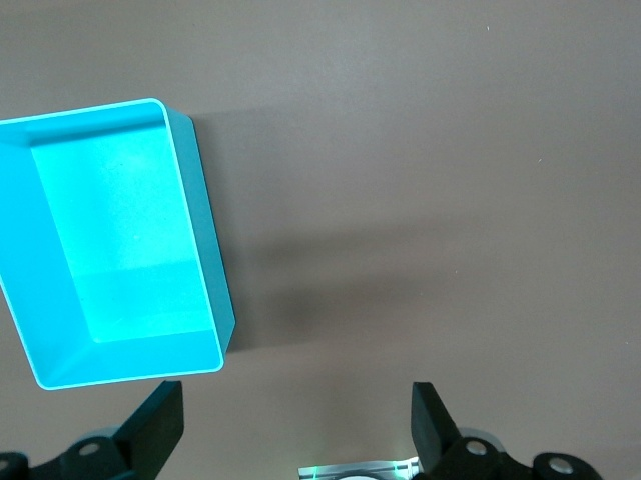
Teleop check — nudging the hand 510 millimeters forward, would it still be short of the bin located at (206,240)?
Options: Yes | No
No
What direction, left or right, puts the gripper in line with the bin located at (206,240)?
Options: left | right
left
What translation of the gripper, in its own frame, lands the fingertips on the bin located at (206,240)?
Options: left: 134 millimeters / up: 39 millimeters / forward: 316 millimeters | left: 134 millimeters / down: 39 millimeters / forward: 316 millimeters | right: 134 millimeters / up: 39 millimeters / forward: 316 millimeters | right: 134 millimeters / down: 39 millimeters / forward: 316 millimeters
left: 134 millimeters / up: 39 millimeters / forward: 316 millimeters
